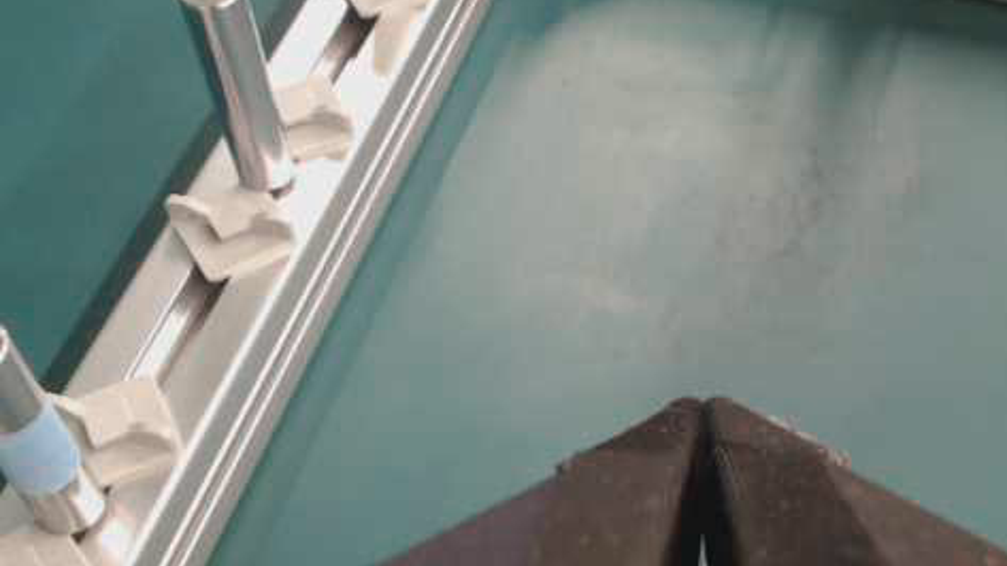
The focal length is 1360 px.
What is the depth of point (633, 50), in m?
0.348
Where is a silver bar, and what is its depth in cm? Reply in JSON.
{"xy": [216, 3], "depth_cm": 24.0}
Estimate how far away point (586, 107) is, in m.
0.336
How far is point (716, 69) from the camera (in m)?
0.346
